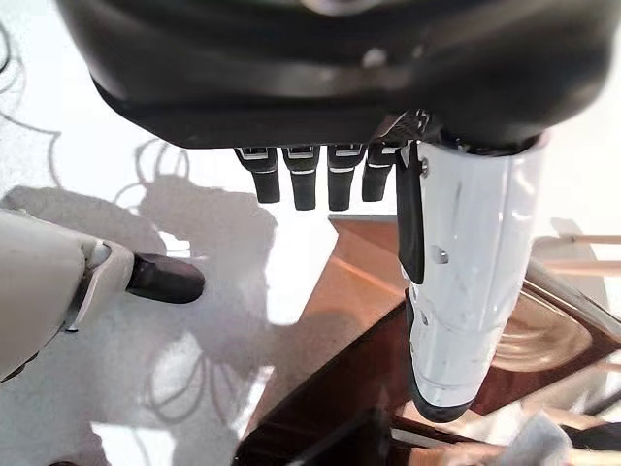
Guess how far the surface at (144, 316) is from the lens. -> 16.0 inches
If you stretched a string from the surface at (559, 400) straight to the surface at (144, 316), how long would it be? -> 37.2 inches
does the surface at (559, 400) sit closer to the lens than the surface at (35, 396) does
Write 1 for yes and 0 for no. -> 0
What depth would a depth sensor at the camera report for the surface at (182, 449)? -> 16.4 inches
